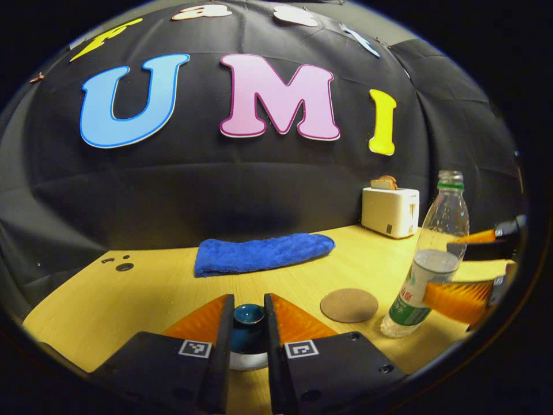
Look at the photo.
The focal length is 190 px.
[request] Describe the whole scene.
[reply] A pale wooden table stands in front of a black cloth backdrop decorated with colourful letters. On it are a folded blue towel, a round brown disc, a white toaster and a clear plastic bottle beside orange gripper fingers. In the foreground, a black gripper with orange fingers is at a small blue round object.
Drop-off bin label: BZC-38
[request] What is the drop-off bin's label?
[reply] BZC-38
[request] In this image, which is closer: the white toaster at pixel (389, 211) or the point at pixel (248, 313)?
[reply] the point at pixel (248, 313)
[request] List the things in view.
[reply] Table, towel, toaster, bottle, round disc, grippers, letters, black backdrop
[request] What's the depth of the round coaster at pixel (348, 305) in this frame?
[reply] 9.1 in
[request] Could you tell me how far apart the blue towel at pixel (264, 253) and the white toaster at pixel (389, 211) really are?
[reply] 15.7 in
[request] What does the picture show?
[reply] A fisheye view of a gripper with orange fingers over a pale wooden table holding a few household items.
